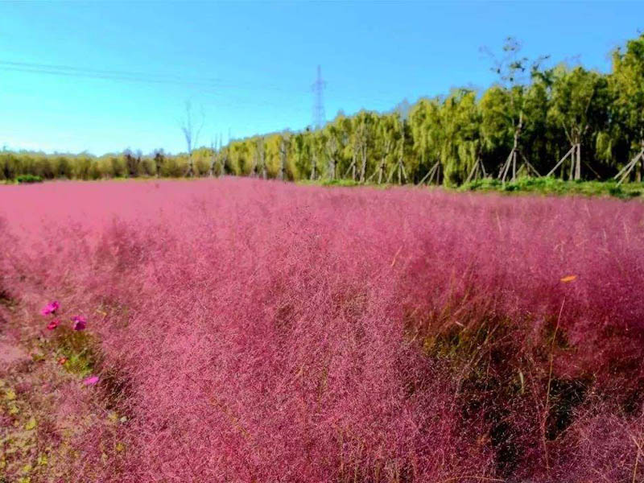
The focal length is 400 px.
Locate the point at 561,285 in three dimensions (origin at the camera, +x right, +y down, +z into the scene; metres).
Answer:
(1.47, 0.27, 2.44)

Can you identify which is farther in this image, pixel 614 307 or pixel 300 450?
pixel 614 307

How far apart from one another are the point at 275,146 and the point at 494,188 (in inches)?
984

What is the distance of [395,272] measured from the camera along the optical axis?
2.35 m

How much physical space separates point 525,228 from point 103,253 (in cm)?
411

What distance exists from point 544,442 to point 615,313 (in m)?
1.09

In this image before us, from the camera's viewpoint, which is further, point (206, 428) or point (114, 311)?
point (114, 311)

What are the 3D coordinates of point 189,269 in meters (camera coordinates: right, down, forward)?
(-0.80, 0.17, 2.39)

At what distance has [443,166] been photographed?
23016 mm

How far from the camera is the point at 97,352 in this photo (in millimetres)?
2523

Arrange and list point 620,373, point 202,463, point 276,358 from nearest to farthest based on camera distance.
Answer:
point 202,463
point 276,358
point 620,373

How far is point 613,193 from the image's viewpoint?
10891mm

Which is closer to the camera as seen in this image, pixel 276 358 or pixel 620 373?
pixel 276 358

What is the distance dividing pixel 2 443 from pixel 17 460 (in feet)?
0.49

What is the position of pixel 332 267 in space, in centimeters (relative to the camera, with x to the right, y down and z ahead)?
(6, 15, 230)

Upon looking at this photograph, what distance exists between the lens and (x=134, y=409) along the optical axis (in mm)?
1440

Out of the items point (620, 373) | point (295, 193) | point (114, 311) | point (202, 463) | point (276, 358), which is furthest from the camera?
point (295, 193)

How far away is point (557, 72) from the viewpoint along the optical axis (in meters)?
18.0

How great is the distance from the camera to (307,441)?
3.84ft

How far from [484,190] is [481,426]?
13.1 metres

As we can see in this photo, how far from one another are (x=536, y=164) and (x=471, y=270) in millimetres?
22059

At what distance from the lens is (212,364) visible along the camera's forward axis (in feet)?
4.36

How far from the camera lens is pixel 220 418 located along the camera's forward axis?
1.17 meters
